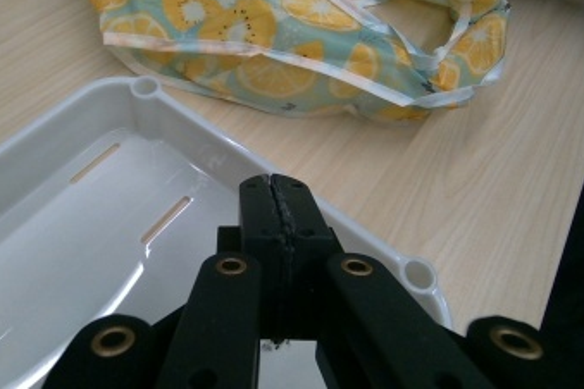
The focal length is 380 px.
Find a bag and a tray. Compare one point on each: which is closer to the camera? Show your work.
Bag: at (286, 45), depth ≈ 21.6 cm
Tray: at (45, 138), depth ≈ 18.9 cm
Comparison: 18.9 < 21.6
Closer: tray
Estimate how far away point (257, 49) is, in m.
0.217
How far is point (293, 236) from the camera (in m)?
0.083
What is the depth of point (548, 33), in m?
0.312
